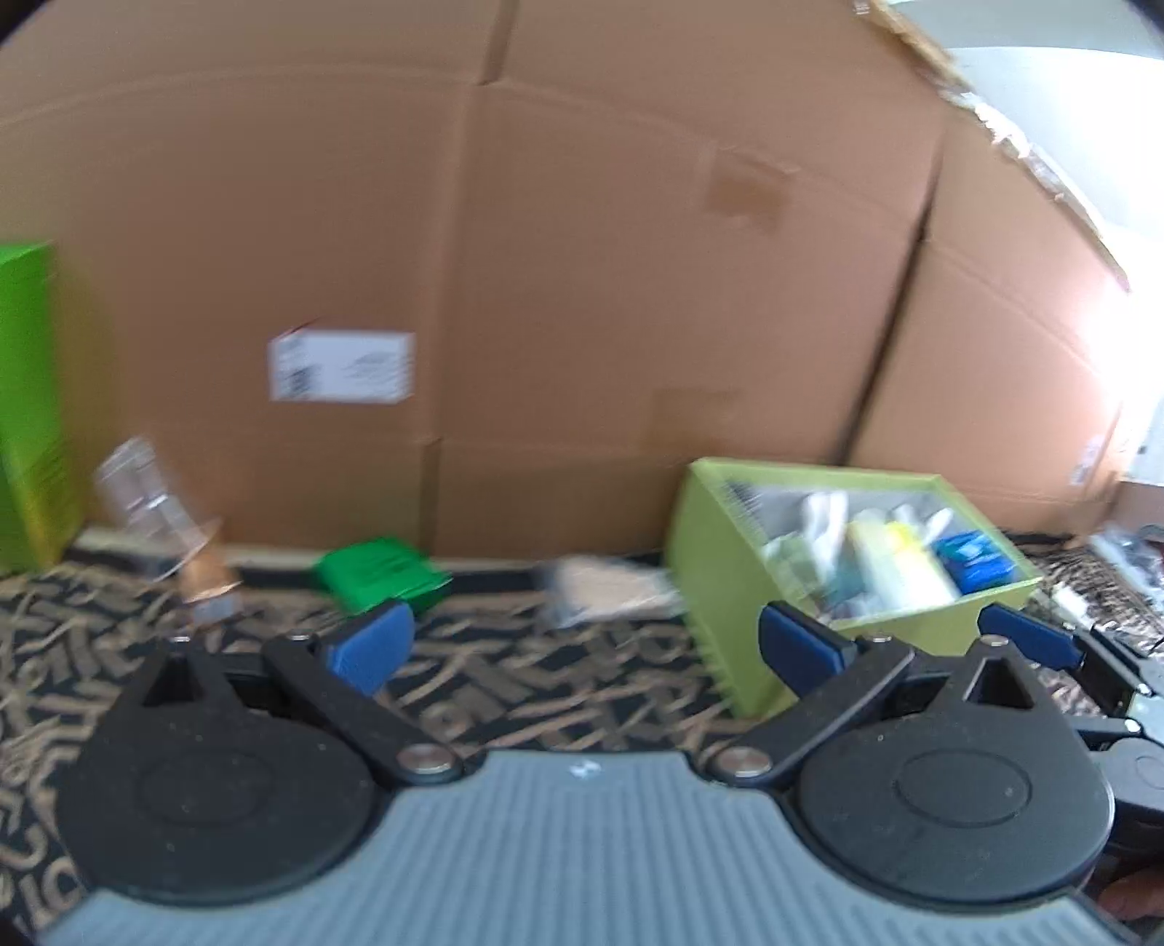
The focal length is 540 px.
### To put the green packet at (383, 572) on the opposite side of the pale packet at (612, 586) in the camera's view, should it be moved left or right?
A: left B: right
B

### If a flashlight at the pale packet at (612, 586) were aimed straight at the green packet at (383, 572), which way across the photo would its beam point, left or right?
A: left B: right
A

